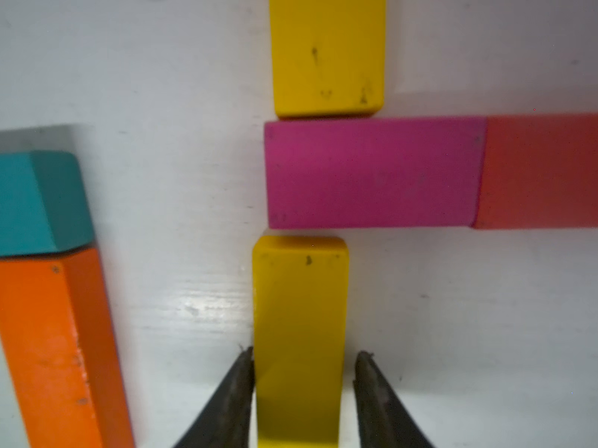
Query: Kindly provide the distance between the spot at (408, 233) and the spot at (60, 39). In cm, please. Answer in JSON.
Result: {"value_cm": 12.8}
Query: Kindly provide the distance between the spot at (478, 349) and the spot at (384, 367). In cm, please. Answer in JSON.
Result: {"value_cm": 3.7}
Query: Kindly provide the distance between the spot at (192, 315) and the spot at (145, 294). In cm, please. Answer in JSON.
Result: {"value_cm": 1.9}
